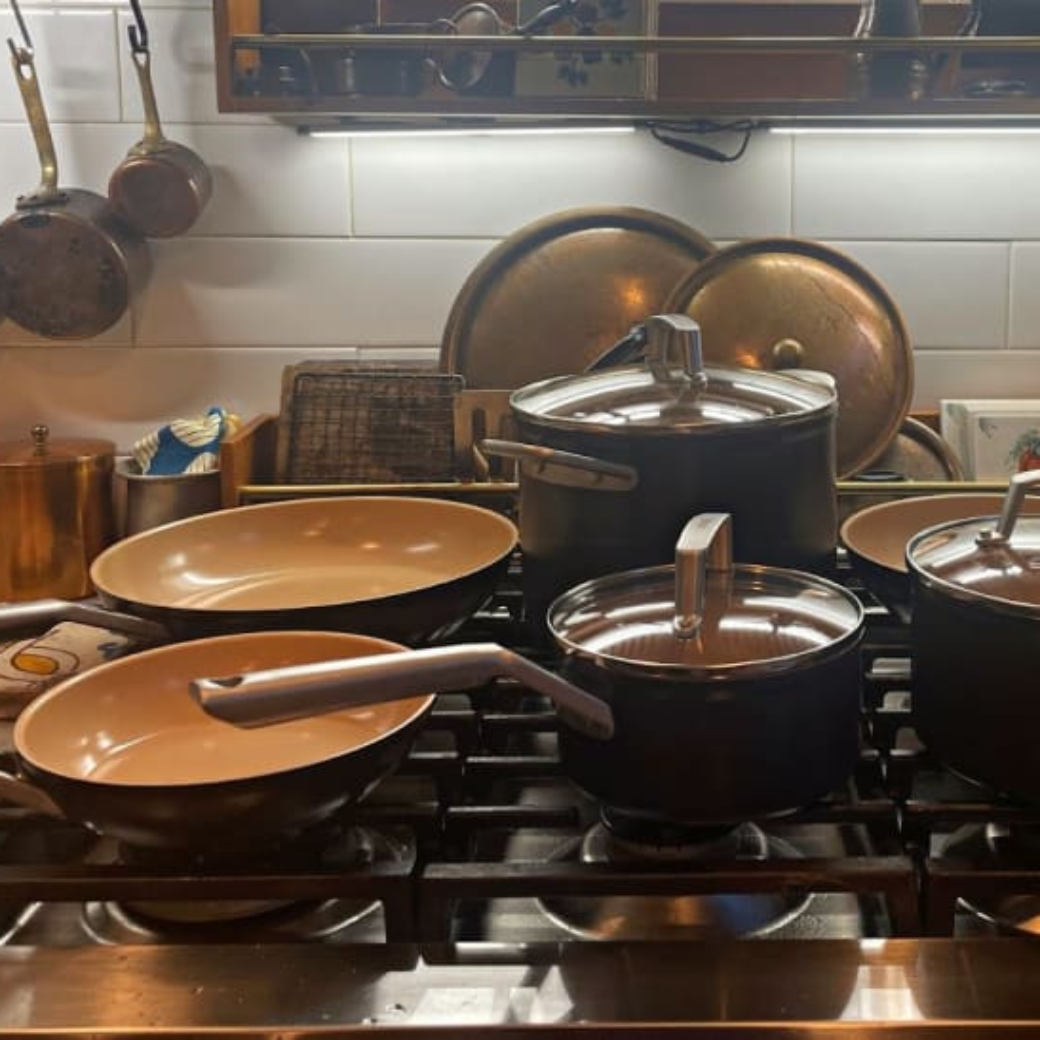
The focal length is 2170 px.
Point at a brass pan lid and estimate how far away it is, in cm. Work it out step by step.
Pixel: (808, 331)
Edges: (708, 257), (909, 407)
Size in pixels = sqrt((909 - 708)**2 + (407 - 257)**2) = 251 px
True size ~ 19.0 cm
Depth = focal length * true size / size in pixels = 2170 * 19.0 / 251 = 164.3 cm
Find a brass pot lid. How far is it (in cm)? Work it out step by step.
Pixel: (563, 293)
Edges: (438, 362), (687, 227)
Size in pixels = sqrt((687 - 438)**2 + (362 - 227)**2) = 283 px
True size ~ 21.9 cm
Depth = focal length * true size / size in pixels = 2170 * 21.9 / 283 = 167.9 cm
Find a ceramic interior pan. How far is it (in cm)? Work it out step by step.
Pixel: (314, 569)
Edges: (90, 577), (512, 550)
Size in pixels = sqrt((512 - 90)**2 + (577 - 550)**2) = 423 px
True size ~ 27.2 cm
Depth = focal length * true size / size in pixels = 2170 * 27.2 / 423 = 139.5 cm
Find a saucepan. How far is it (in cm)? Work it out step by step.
Pixel: (662, 679)
Edges: (194, 685), (856, 685)
Size in pixels = 856 - 194 = 662 px
True size ~ 33.4 cm
Depth = focal length * true size / size in pixels = 2170 * 33.4 / 662 = 109.5 cm
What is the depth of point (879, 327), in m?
1.644
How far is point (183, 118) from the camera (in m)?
1.692
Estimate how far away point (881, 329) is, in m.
1.645
